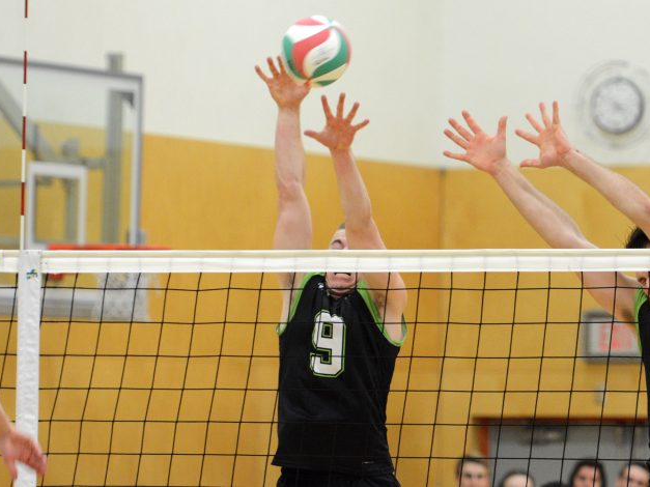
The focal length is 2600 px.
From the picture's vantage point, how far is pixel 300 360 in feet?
35.7

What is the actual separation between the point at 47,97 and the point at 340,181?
8.39 metres

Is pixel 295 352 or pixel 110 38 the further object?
pixel 110 38

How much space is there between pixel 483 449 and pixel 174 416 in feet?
13.0

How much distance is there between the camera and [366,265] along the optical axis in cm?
1053

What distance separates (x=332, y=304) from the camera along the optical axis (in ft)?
36.2

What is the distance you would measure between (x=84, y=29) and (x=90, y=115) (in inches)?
79.0

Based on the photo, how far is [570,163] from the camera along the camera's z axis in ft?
34.7

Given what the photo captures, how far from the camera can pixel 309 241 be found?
1206 cm

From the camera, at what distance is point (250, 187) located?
78.1 ft

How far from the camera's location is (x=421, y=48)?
1045 inches

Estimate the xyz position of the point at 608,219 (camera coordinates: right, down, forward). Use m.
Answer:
(2.68, -0.23, 24.59)

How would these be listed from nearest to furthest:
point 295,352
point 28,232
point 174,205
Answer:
1. point 295,352
2. point 28,232
3. point 174,205

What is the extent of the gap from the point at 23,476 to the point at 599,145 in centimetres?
1471

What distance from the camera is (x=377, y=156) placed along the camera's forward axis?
84.4ft

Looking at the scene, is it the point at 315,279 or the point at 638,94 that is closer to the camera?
the point at 315,279

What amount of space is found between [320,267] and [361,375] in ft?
1.86

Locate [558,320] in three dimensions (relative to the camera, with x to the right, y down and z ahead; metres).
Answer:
(2.22, 0.73, 24.72)

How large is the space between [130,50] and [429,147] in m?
5.31

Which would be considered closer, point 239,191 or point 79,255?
point 79,255

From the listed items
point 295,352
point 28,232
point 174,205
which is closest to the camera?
point 295,352

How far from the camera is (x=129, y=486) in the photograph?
2089 centimetres

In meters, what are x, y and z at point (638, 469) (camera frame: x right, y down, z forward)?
(1.89, 1.37, 15.71)
